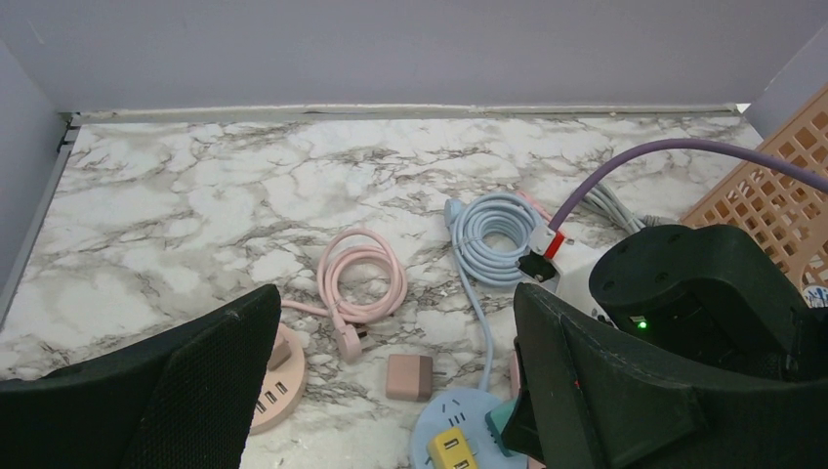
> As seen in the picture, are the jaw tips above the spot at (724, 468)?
yes
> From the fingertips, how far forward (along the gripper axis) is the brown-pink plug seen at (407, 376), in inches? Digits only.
3.3
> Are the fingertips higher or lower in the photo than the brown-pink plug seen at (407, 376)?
higher
